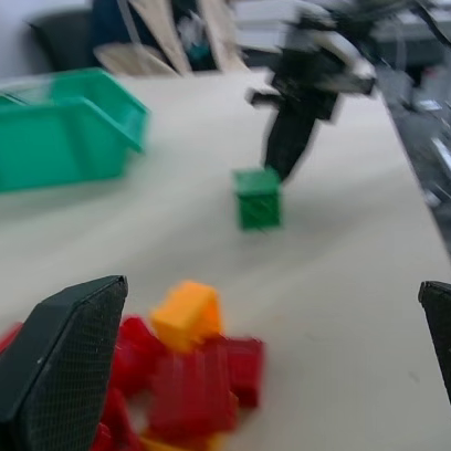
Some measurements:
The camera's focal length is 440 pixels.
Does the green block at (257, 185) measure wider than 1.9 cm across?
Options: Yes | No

Yes

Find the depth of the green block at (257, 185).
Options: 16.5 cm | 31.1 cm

31.1 cm

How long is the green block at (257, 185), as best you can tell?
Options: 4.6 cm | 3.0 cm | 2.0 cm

4.6 cm

